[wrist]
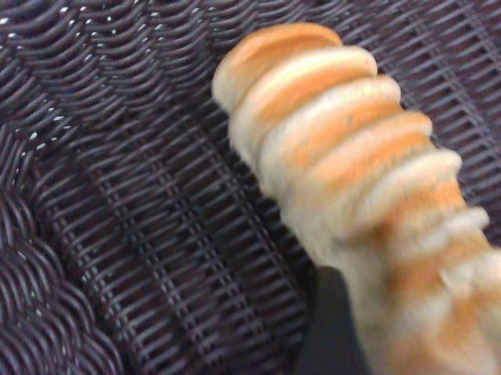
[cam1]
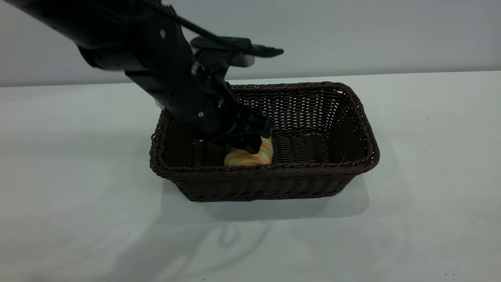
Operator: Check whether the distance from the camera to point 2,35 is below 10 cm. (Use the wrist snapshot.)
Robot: No.
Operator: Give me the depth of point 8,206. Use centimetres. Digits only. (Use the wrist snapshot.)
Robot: 25.7
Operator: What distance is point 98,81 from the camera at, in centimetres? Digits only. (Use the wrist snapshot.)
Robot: 25.5
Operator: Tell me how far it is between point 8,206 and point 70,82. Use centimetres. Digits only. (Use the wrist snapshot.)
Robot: 7.4
